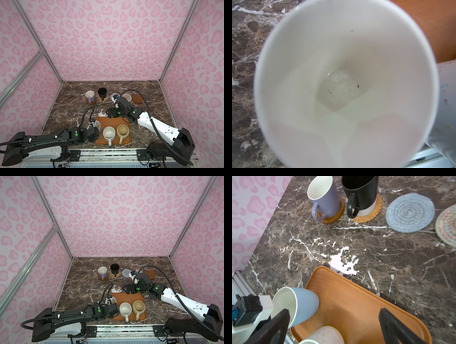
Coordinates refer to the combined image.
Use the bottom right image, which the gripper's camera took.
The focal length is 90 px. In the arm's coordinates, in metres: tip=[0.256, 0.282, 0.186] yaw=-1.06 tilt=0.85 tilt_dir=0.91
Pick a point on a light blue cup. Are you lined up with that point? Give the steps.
Light blue cup: at (304, 303)
Going straight down, the gripper lands at: (359, 299)
Offset right in the picture ≈ -0.112 m
Offset up in the picture ≈ -0.005 m
Picture right, in the arm's axes = (cos(yaw), sin(yaw)) = (cos(-1.06), sin(-1.06)) = (0.489, -0.872)
Picture up, in the arm's axes = (-sin(yaw), cos(yaw)) = (0.872, 0.489)
Move = offset right × picture right + offset up × picture up = -0.112 × (0.489, -0.872) + (-0.005) × (0.872, 0.489) = (-0.059, 0.095) m
New position = tip + move = (0.256, 0.282) + (-0.059, 0.095) = (0.197, 0.377) m
Length of the move = √((-0.059)² + 0.095²) = 0.112 m
Lined up (within 0.02 m)? 0.112 ≥ 0.02, so no
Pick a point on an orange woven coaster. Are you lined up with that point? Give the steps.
Orange woven coaster: at (372, 215)
Going straight down, the gripper lands at: (359, 299)
Offset right in the picture ≈ 0.061 m
Offset up in the picture ≈ 0.225 m
Picture right, in the arm's axes = (cos(yaw), sin(yaw)) = (cos(-1.06), sin(-1.06)) = (0.489, -0.872)
Picture up, in the arm's axes = (-sin(yaw), cos(yaw)) = (0.872, 0.489)
Move = offset right × picture right + offset up × picture up = 0.061 × (0.489, -0.872) + 0.225 × (0.872, 0.489) = (0.226, 0.057) m
New position = tip + move = (0.256, 0.282) + (0.226, 0.057) = (0.482, 0.339) m
Length of the move = √(0.226² + 0.057²) = 0.233 m
Lined up (within 0.02 m)? 0.233 ≥ 0.02, so no
